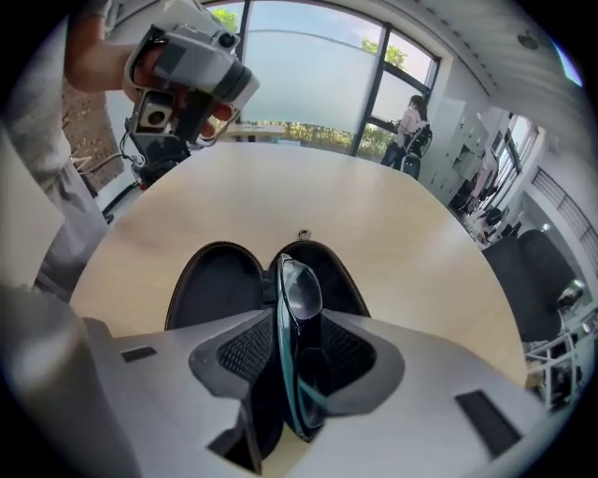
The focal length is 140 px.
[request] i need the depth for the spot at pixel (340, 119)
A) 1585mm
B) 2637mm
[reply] A)
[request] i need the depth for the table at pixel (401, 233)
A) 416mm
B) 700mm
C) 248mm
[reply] C)
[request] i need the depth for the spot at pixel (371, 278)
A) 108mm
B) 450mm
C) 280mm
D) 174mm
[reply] D)
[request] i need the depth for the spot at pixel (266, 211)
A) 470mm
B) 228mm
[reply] B)
